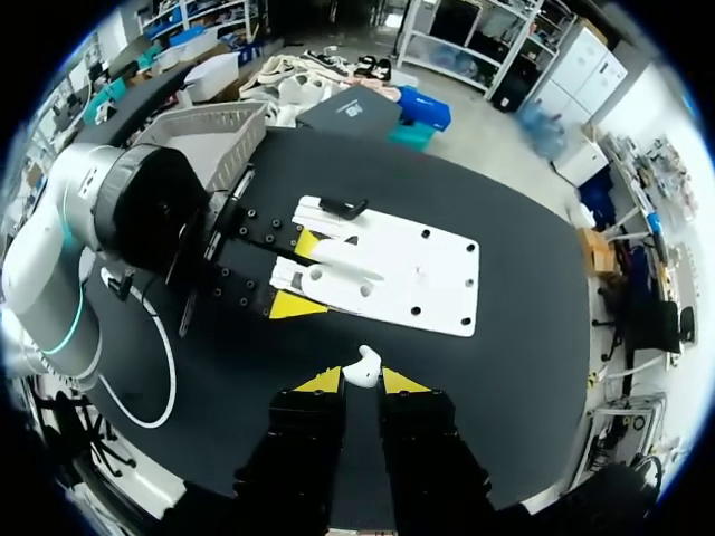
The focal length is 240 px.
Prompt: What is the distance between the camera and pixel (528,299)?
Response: 35.3 centimeters.

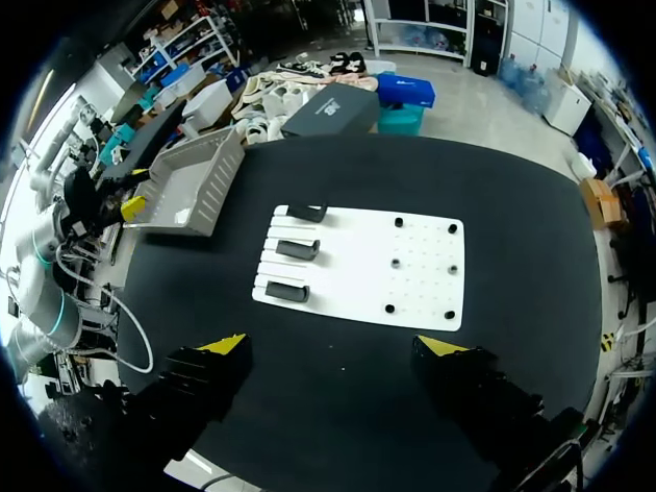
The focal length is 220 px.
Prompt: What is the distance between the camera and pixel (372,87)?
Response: 79.5 centimeters.

